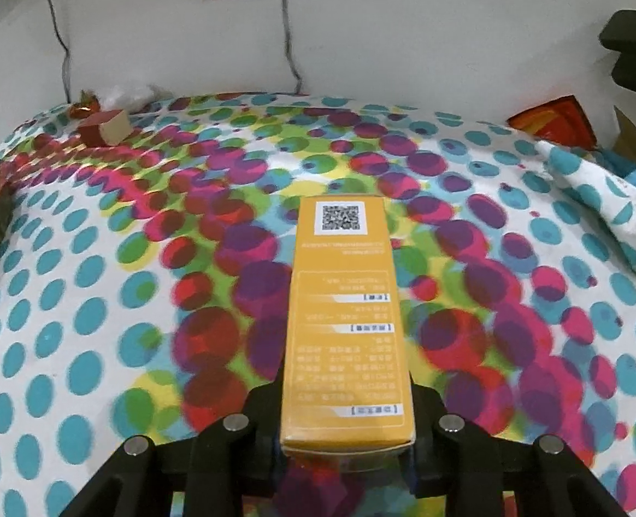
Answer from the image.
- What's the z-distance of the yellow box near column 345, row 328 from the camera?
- 8.4 cm
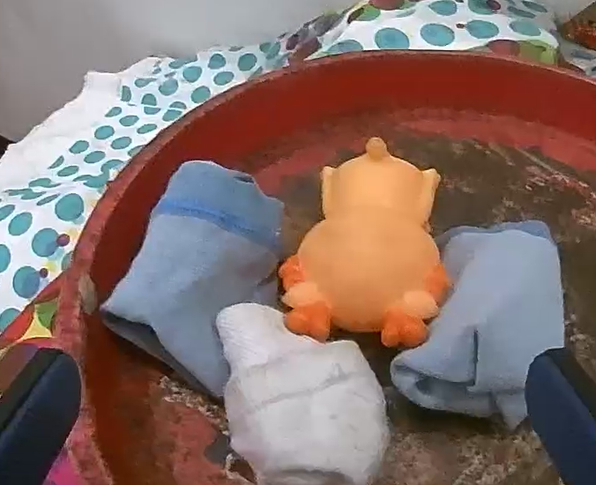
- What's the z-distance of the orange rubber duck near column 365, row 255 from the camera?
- 18.0 cm
